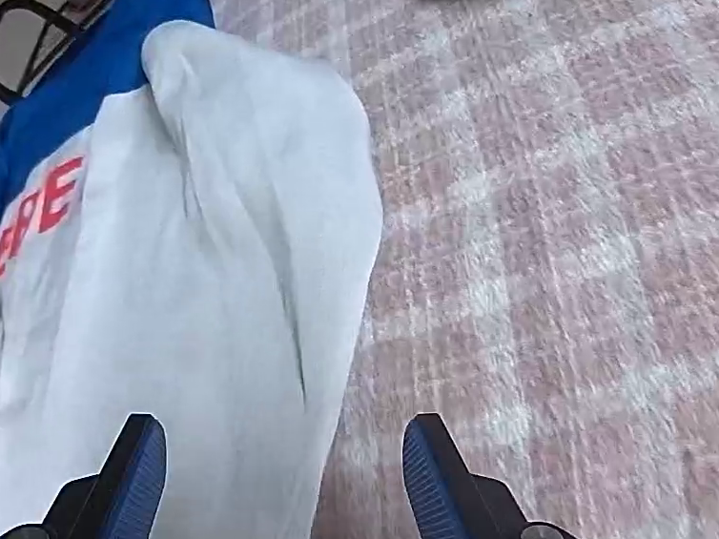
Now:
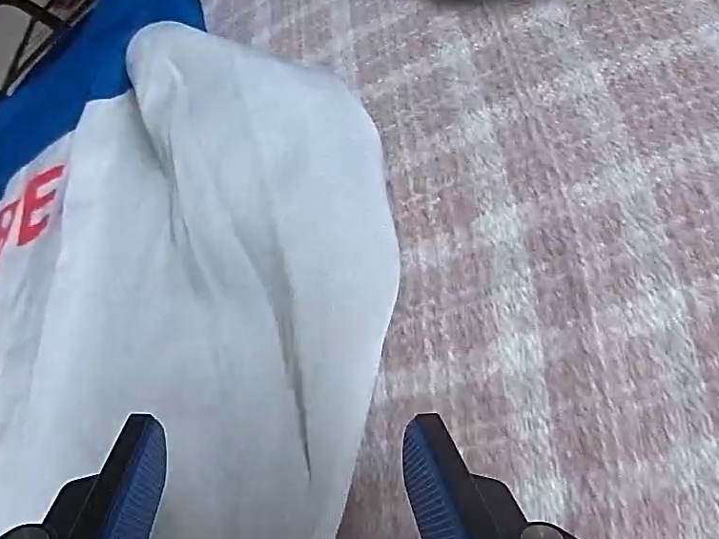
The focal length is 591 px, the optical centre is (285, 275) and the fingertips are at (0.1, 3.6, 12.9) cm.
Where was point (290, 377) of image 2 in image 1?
[288, 322]
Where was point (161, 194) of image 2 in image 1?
[175, 175]
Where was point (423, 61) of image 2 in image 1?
[408, 50]
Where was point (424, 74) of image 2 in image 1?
[409, 62]
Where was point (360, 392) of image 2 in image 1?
[349, 336]
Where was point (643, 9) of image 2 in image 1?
out of view
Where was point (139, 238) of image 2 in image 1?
[154, 215]
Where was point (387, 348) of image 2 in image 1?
[373, 298]
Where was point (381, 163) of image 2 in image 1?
[369, 141]
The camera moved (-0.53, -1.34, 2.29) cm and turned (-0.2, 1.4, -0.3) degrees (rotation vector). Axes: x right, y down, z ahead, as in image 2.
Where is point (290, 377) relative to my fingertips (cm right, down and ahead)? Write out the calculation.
In image 1: (288, 322)
Lens distortion: small
Without the rotation = (288, 322) rotated by (0.2, -1.4, 0.3) degrees = (273, 320)
Shift in y = 320 − 377 = -57 px
Pixels from centre = 320 − 275 = 45 px
Depth = (focal length × move down − pixels from centre × move ahead) ÷ shift = (591 × (-1.34) − 45 × 2.29) ÷ (-57) = (-791.94 − 103.05) ÷ (-57) = -894.99 ÷ (-57) = 15.7 cm
Right of the camera = (x − centre x) × depth ÷ focal length = (290 − 285) × 15.7 ÷ 591 = 0.1 cm
Down from the camera = (y − centre y) × depth ÷ focal length = (377 − 275) × 15.7 ÷ 591 = 2.7 cm
Offset = (right, down, depth) − fingertips = (0.1, 2.7, 15.7) − (0.1, 3.6, 12.9) = (0.0, -0.9, 2.8) cm
Between the fingers? no
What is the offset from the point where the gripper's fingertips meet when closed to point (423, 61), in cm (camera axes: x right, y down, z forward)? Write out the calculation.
In image 1: (408, 50)
Lens distortion: noticeable, but triangulation still works here
Without the rotation = (408, 50) rotated by (0.2, -1.4, 0.3) degrees = (394, 49)
Shift in x = 394 − 423 = -29 px
Pixels from centre = 394 − 285 = 109 px
Depth = (focal length × move right − pixels from centre × move ahead) ÷ shift = (591 × (-0.53) − 109 × 2.29) ÷ (-29) = (-313.23 − 249.61) ÷ (-29) = -562.84 ÷ (-29) = 19.4 cm
Right of the camera ≈ 4.9 cm
Down from the camera ≈ -7.5 cm
Offset = (right, down, depth) − fingertips = (4.9, -7.5, 19.4) − (0.1, 3.6, 12.9) = (4.8, -11.1, 6.5) cm
Between the fingers? no
